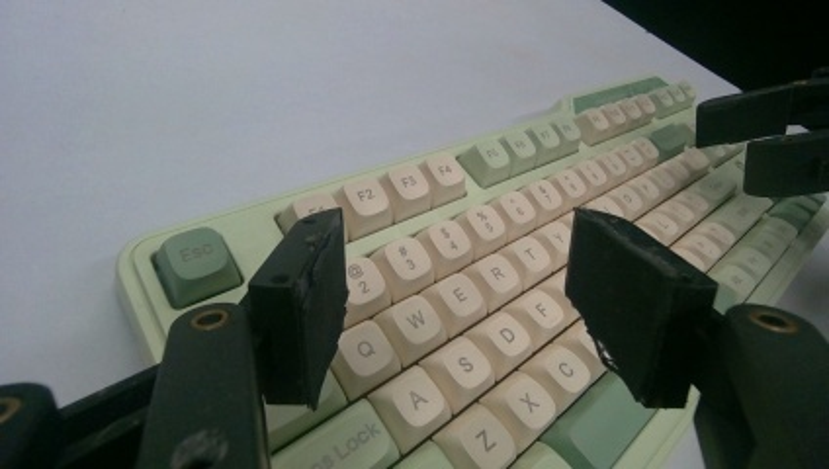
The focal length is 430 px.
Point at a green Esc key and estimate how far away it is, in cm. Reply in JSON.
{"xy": [196, 270], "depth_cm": 11.4}
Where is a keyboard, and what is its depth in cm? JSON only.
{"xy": [470, 385], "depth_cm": 12.1}
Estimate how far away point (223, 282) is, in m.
0.12
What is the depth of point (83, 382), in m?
0.12
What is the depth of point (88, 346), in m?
0.13
